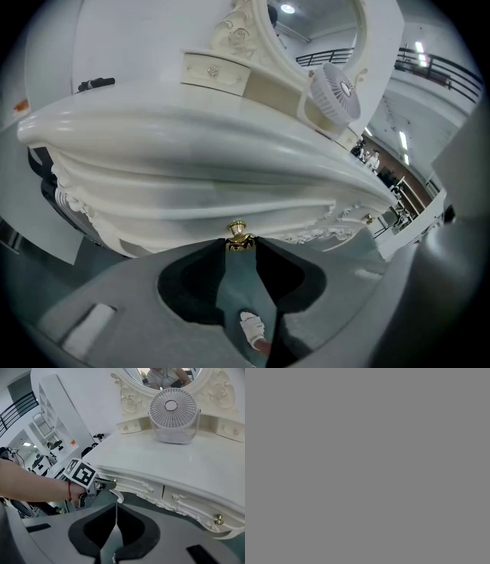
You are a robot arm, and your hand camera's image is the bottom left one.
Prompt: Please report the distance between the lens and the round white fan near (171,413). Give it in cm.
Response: ~16.6 cm

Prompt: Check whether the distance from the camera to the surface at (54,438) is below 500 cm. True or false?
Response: true

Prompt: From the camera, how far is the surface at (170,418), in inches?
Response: ~6.7 in

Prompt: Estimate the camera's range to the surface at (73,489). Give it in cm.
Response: ~17.8 cm

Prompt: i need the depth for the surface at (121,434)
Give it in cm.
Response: ~50.6 cm

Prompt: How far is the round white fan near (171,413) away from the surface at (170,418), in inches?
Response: ~0.6 in

